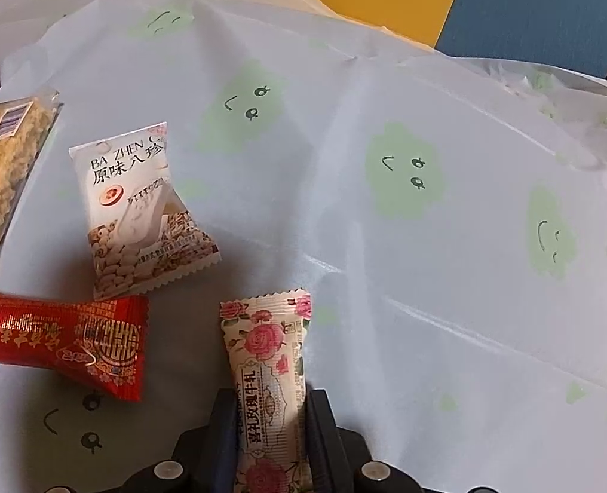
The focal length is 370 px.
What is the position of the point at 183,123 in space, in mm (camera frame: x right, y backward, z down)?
(-58, -170, -63)

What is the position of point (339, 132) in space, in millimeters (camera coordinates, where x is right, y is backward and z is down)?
(19, -180, -58)

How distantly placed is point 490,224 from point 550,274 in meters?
0.044

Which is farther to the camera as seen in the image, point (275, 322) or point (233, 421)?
point (275, 322)

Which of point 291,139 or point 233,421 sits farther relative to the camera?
point 291,139

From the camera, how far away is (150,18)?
224 mm

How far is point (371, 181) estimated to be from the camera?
0.555 ft

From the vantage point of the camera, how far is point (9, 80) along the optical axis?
0.181 m

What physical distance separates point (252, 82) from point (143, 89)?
61 mm

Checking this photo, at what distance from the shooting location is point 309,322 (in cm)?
12.3

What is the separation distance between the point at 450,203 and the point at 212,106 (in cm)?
13.0

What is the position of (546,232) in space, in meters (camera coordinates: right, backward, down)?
(0.141, -0.179, -0.013)

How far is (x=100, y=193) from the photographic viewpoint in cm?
13.3

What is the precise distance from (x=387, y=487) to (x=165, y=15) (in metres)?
0.308

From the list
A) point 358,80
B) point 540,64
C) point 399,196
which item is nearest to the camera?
point 399,196

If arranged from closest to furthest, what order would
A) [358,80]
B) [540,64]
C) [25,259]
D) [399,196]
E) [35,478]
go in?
[35,478], [25,259], [399,196], [358,80], [540,64]

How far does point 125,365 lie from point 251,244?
0.215 ft

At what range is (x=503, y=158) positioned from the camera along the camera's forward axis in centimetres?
20.2

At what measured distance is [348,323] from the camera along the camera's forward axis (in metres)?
0.132

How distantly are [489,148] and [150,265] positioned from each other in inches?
7.94

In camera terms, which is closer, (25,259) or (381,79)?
(25,259)

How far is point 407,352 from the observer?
0.131m

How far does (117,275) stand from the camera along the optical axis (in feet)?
0.393
